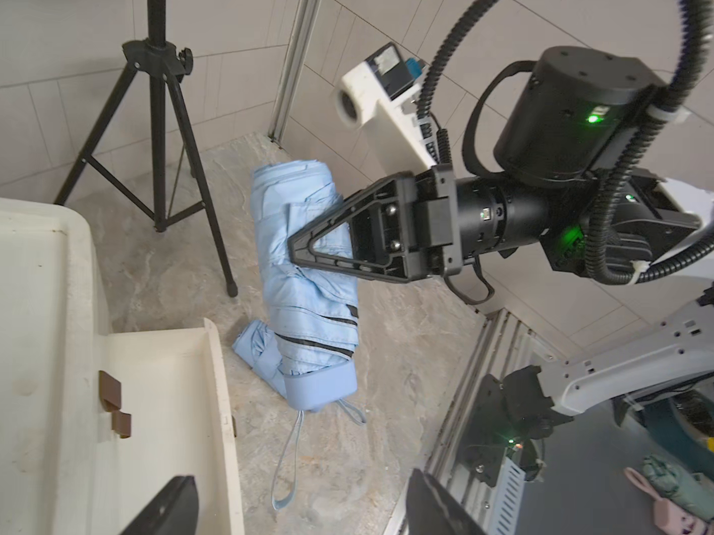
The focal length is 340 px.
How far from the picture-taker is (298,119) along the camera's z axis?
897 mm

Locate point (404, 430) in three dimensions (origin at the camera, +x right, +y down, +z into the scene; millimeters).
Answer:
(74, 254, 559)

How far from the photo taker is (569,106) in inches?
8.97

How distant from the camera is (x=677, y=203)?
0.970 feet

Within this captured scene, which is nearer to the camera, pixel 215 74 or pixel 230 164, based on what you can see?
pixel 215 74

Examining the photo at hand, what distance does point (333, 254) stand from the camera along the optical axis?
0.753ft

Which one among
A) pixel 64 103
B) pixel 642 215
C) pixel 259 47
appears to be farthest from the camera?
pixel 259 47

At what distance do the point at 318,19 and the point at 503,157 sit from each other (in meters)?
0.685

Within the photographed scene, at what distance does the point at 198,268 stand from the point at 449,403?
506mm

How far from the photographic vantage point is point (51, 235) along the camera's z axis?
9.26 inches

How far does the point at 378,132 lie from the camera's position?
0.251 m

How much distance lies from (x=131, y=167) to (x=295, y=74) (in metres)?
0.439

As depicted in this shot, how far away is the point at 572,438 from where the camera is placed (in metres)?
0.715

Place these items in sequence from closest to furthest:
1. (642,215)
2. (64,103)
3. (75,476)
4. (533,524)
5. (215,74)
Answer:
(75,476)
(642,215)
(64,103)
(533,524)
(215,74)

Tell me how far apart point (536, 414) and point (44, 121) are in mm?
825

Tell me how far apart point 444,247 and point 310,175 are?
0.098 meters

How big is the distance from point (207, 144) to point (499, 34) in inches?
23.48

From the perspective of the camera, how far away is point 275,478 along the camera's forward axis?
1.384ft

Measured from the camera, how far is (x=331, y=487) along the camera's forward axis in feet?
1.479

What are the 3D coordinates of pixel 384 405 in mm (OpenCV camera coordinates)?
(42, 220, 571)

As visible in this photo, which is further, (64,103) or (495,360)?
(495,360)

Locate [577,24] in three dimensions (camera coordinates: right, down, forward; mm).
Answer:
(329, -347, 609)
